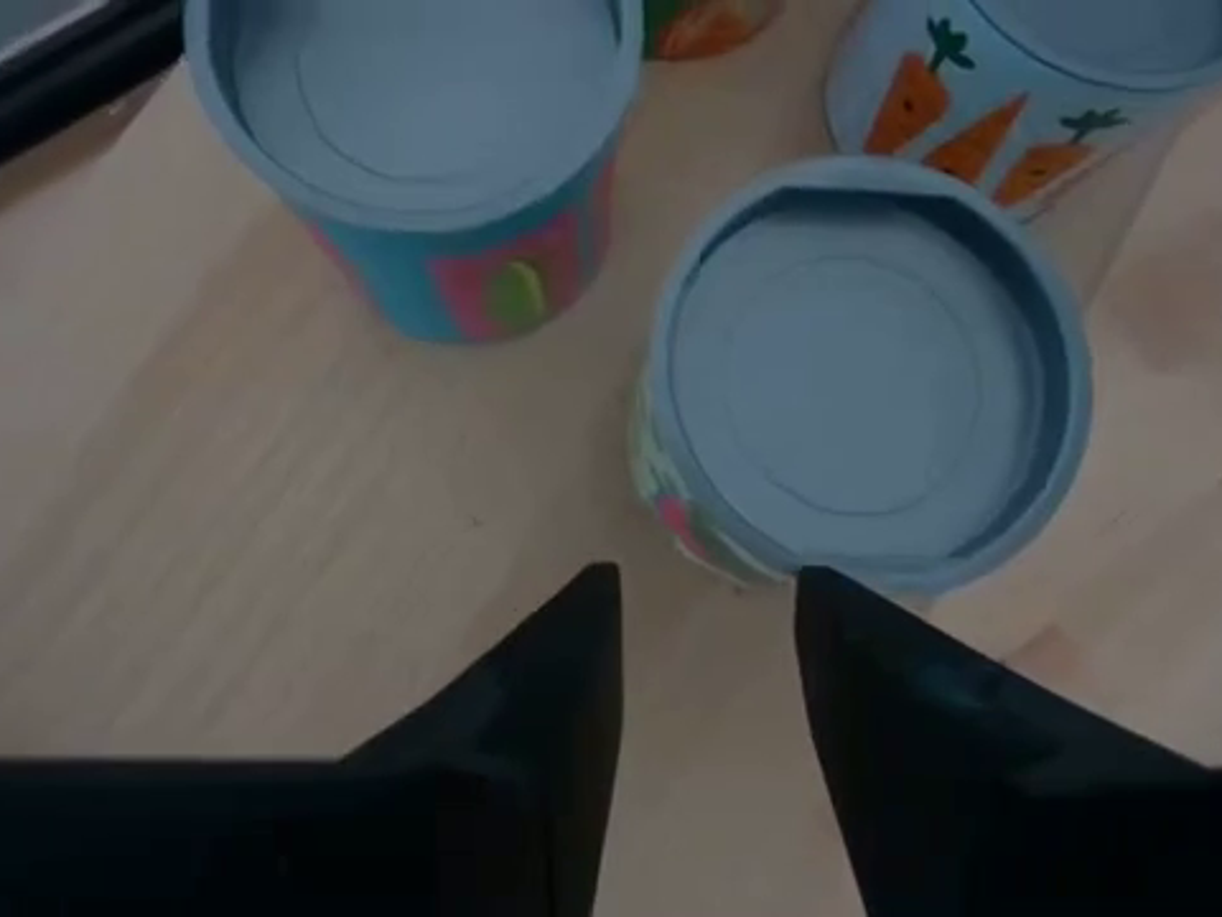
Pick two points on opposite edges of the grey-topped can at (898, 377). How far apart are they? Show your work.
Actual span ≈ 6.2 cm
Edges: (647, 351), (1090, 398)
Span in the image = sqrt((1090 - 647)^2 + (398 - 351)^2) = 445 px
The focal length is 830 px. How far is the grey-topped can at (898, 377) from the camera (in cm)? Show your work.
Distance from the camera = focal length * actual span / span in the image = 830 * 6.2 / 445 = 11.6 cm
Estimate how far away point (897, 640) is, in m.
0.080
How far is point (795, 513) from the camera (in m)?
0.110
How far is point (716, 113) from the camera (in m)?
0.177
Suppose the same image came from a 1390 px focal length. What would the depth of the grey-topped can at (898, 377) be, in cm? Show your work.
Distance from the camera = focal length * actual span / span in the image = 1390 * 6.2 / 445 = 19.4 cm
